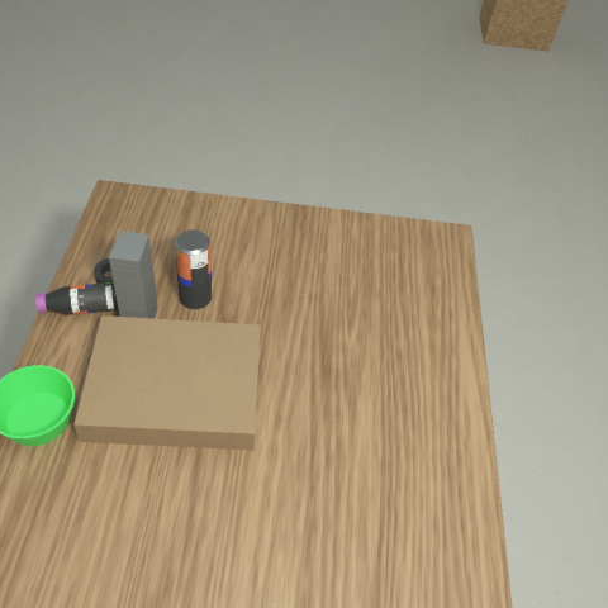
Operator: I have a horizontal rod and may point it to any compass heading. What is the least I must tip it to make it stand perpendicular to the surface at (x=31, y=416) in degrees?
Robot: approx. 90 degrees
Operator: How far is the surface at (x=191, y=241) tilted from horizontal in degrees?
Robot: approx. 0 degrees
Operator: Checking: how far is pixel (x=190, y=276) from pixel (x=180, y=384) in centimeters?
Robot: approx. 18 centimetres
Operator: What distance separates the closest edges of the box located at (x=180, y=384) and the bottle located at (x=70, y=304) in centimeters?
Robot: approx. 3 centimetres
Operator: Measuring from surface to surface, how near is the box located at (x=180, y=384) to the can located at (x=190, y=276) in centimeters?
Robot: approx. 6 centimetres
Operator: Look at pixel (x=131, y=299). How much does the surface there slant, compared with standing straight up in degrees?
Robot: approx. 0 degrees
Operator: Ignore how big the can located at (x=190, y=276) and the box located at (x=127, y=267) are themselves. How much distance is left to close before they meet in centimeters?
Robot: approx. 4 centimetres
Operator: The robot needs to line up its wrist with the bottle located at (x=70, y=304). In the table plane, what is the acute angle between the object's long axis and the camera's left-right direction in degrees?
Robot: approx. 11 degrees
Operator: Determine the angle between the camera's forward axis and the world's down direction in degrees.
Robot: approx. 41 degrees
